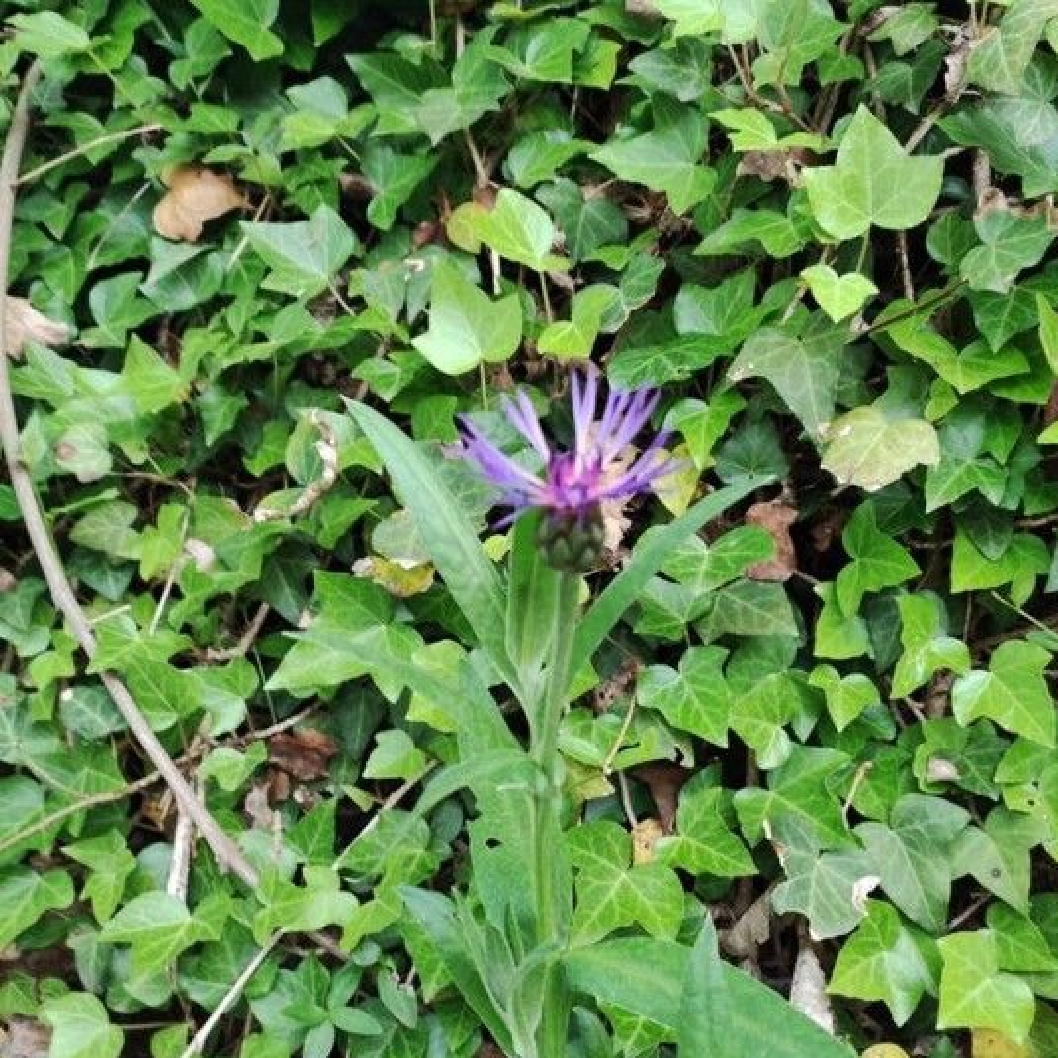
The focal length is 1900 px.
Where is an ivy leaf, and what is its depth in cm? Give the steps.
Pixel: (916, 855)
Edge pixels: (912, 793), (920, 926)
Apparent size = √((920 - 912)² + (926 - 793)²) = 133 px
True size ≈ 4.9 cm
Depth = focal length × true size / apparent size = 1900 × 4.9 / 133 = 70.0 cm
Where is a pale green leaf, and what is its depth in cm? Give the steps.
Pixel: (873, 182)
Edge pixels: (807, 194), (942, 169)
Apparent size = √((942 - 807)² + (194 - 169)²) = 137 px
True size ≈ 5.1 cm
Depth = focal length × true size / apparent size = 1900 × 5.1 / 137 = 70.7 cm
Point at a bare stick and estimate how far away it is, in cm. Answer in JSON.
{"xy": [200, 1037], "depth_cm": 75.4}
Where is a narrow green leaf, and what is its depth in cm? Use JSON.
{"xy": [764, 1043], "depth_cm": 53.7}
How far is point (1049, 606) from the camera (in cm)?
74.2
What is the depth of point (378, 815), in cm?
76.0
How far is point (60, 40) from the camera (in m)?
0.861
